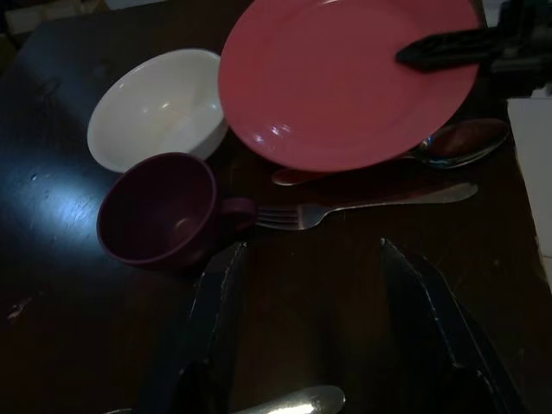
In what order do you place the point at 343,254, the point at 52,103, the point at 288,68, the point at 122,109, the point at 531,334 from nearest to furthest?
the point at 531,334 → the point at 343,254 → the point at 288,68 → the point at 122,109 → the point at 52,103

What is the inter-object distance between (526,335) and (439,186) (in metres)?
0.12

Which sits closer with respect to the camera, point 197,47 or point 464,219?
point 464,219

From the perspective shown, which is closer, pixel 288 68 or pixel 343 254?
pixel 343 254

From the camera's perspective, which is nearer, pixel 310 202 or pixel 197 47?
pixel 310 202

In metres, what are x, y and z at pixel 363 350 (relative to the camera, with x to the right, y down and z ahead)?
(0.057, 0.094, 0.229)

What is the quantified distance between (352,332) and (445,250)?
0.09 metres

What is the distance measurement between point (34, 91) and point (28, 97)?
1.3cm

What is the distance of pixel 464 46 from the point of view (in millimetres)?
257

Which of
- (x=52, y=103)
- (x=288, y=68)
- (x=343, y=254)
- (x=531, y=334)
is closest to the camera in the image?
(x=531, y=334)

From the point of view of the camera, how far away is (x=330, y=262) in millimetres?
266

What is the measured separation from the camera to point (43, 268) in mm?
345

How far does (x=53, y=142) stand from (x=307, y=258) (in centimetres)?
38.0

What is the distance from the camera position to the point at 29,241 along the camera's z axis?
1.214 ft

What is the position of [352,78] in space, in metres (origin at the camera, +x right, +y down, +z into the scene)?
(0.067, -0.112, 0.305)

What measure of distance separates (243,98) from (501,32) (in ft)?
0.67

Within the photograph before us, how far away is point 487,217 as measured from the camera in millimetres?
254

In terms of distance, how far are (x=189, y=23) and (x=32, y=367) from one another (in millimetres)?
467

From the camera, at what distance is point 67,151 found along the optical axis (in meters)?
0.43

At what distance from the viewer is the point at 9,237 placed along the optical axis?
14.99 inches

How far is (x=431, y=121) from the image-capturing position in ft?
0.85

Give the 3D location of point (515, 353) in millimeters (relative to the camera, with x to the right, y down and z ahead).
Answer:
(142, 87, 207)

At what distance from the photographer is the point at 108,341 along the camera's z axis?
28.1cm
